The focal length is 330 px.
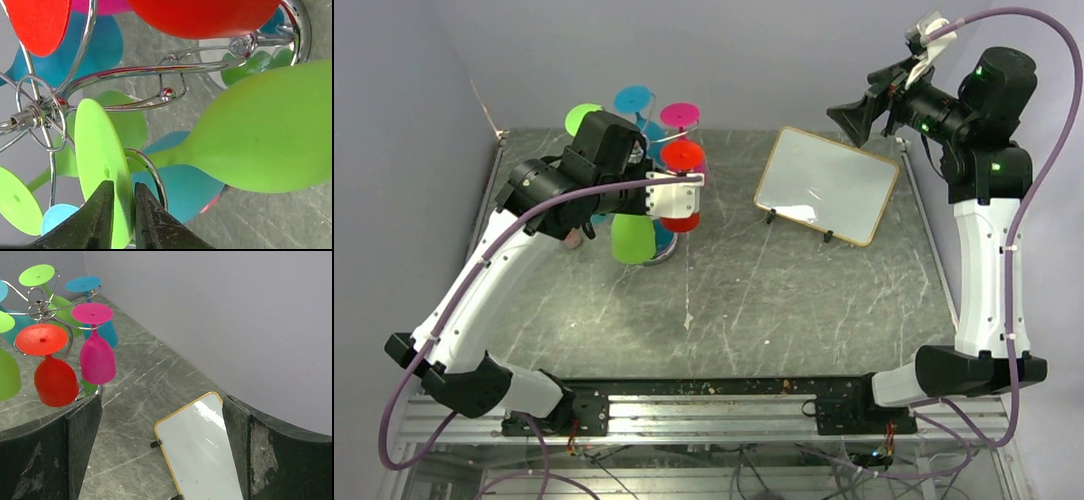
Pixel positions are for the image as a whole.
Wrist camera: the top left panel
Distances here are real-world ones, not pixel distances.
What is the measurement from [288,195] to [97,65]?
33.0cm

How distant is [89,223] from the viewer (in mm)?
91

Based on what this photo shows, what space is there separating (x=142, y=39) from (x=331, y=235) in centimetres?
41.1

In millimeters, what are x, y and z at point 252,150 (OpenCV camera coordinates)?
(47, 15, 187)

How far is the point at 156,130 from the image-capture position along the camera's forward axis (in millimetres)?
616

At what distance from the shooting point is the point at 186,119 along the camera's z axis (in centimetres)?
56.2

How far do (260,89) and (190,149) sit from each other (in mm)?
55

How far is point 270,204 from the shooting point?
1.684 ft

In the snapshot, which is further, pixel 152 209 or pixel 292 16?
pixel 292 16

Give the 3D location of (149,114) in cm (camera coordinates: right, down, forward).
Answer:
(-3.2, -1.8, 61.6)

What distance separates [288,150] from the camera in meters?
0.19

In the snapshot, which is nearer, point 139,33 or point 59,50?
point 59,50

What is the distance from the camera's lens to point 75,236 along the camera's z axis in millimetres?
81

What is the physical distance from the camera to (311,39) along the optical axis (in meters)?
0.41

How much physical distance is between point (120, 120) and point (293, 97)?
19.8cm

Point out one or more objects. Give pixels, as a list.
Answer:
- wine glass rack (39, 115)
- lime green wine glass (279, 132)

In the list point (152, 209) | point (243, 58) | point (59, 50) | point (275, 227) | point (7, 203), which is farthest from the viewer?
point (275, 227)

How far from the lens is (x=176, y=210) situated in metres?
0.28
